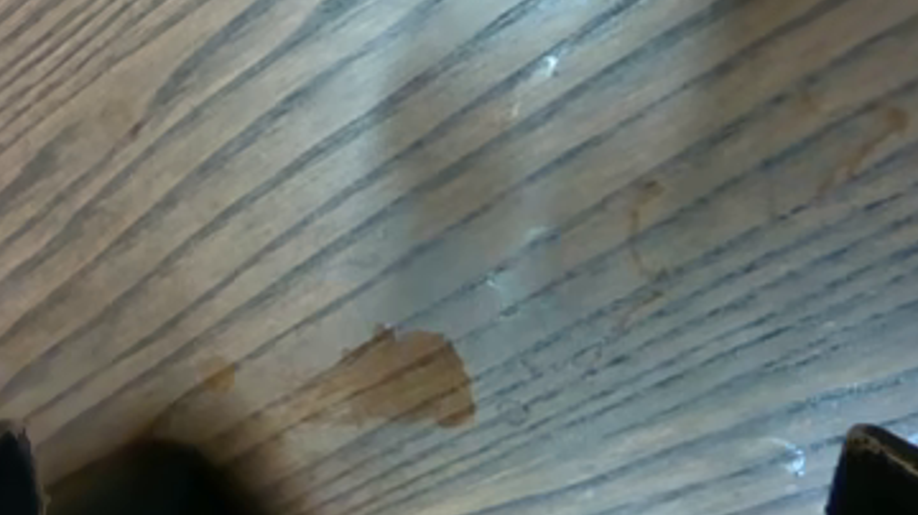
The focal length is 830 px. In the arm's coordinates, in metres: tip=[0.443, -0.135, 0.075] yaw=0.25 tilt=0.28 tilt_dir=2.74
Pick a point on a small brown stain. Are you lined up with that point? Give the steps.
Small brown stain: pixel (396, 383)
Where the gripper would land: (522, 235)
Gap right in the image ≈ -0.027 m
Gap up in the image ≈ -0.038 m
Image right, in the arm's axes = (cos(yaw), sin(yaw)) = (cos(0.25), sin(0.25)) = (0.969, 0.247)
Image up, in the arm's axes = (-sin(yaw), cos(yaw)) = (-0.247, 0.969)
Move = gap right * image right + gap up * image up = -0.027 * (0.969, 0.247) + (-0.038) * (-0.247, 0.969) = (-0.017, -0.043) m
Target = tip + move = (0.443, -0.135) + (-0.017, -0.043) = (0.426, -0.178) m
Distance to move = sqrt((-0.017)^2 + (-0.043)^2) = 0.046 m
Lined up (within 0.02 m)? 0.046 >= 0.02, so no
